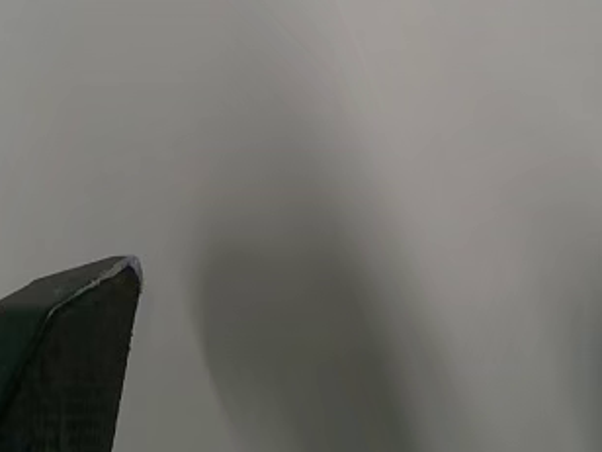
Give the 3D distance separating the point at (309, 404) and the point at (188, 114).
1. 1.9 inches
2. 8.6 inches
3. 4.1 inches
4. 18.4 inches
1.
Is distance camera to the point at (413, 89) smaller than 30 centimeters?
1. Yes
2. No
1.
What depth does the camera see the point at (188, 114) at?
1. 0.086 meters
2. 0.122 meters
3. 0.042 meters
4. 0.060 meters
2.
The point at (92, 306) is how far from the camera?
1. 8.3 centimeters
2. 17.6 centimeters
1.
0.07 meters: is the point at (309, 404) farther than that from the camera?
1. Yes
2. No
1.
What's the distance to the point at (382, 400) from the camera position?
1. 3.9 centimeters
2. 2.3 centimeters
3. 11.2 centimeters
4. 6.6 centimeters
3.
